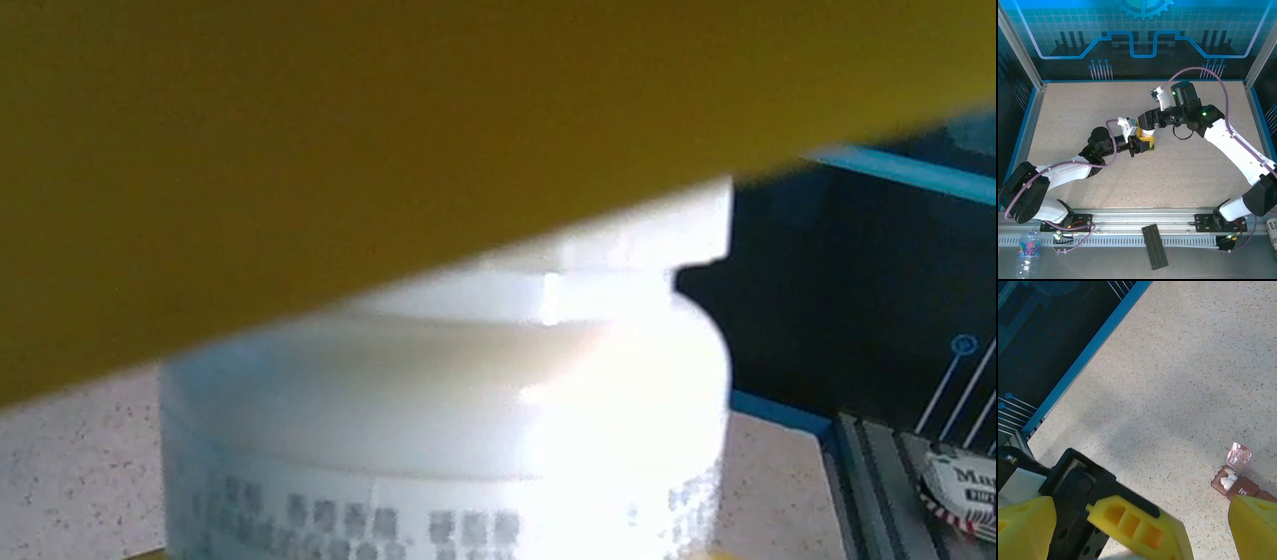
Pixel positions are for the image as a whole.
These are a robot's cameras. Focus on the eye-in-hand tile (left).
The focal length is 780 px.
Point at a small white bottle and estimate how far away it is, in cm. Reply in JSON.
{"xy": [436, 492], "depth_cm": 4.9}
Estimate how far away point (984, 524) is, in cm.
50.0
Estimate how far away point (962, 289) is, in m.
0.584
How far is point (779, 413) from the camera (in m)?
0.645
